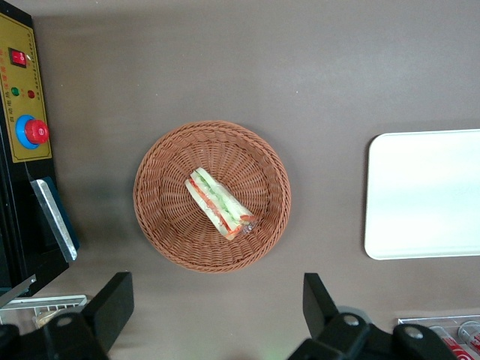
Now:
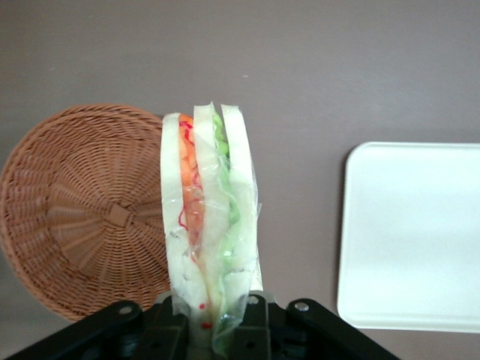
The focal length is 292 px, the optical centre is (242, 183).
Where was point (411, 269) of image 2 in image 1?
[414, 218]
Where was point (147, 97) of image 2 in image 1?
[227, 110]
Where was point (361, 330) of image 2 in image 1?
[381, 261]
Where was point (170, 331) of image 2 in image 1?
on the gripper
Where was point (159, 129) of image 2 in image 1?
[247, 136]
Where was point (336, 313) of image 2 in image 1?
[364, 251]
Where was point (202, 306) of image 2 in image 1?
moved
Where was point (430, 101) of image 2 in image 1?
[426, 101]
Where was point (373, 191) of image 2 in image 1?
[387, 166]
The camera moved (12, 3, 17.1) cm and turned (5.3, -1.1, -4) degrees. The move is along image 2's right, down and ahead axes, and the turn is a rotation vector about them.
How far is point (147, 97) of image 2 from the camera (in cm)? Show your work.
Same point in image 1: (227, 110)
Lens distortion: small
Corrected for the turn = (227, 110) rotated by (-5.3, 1.1, 4) degrees = (237, 137)
Shift in x = 237 - 147 = 90 px
Pixels from centre = 237 - 242 = -5 px
Depth = (focal length × move right - pixels from centre × move ahead) / shift = (292 × 12 - (-5) × 17.1) / 90 = (3504 - (-85.5)) / 90 = 3589.5 / 90 = 39.9 cm
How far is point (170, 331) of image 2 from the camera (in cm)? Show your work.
Same point in image 1: it moves with the camera, so can't triangulate
Depth ≈ 9.1 cm
